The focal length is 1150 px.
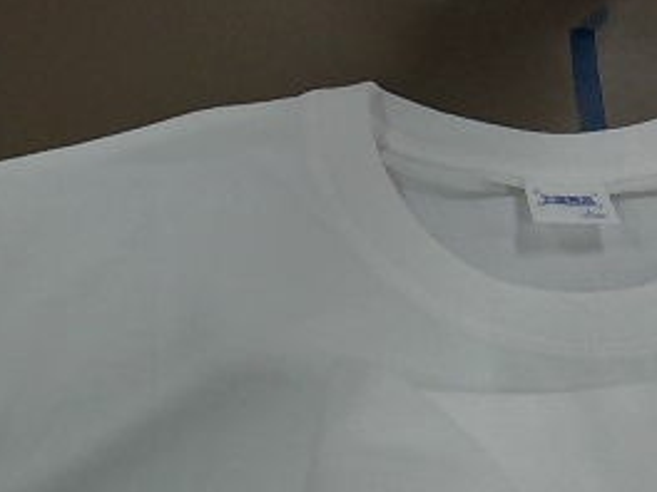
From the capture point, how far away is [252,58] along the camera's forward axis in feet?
1.560

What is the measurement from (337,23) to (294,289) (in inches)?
5.25

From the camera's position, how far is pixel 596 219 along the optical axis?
1.424 feet

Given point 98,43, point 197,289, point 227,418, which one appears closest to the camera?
point 227,418

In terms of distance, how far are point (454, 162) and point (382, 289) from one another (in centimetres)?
6.5

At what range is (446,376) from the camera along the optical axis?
39.8cm

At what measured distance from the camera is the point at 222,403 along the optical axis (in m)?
0.386

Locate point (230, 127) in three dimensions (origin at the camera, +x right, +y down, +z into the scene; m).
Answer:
(-0.039, -0.047, 0.452)

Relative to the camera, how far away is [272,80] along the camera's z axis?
46.9 cm

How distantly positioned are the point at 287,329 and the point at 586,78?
16.9 cm

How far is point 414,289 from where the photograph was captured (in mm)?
416

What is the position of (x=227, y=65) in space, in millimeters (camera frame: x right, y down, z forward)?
(-42, -74, 472)

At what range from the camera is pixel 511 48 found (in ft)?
1.588

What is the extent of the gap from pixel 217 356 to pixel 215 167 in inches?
3.24

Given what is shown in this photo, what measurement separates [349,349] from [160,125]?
0.400ft

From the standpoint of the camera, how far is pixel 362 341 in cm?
40.3

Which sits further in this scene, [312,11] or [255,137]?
[312,11]

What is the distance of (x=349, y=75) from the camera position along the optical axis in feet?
1.548

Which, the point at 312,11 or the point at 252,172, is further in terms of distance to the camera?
the point at 312,11

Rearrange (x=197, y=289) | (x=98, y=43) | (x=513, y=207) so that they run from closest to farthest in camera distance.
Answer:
1. (x=197, y=289)
2. (x=513, y=207)
3. (x=98, y=43)

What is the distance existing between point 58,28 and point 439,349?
21.3 centimetres

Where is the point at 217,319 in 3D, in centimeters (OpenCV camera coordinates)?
(-3.9, 2.6, 40.4)
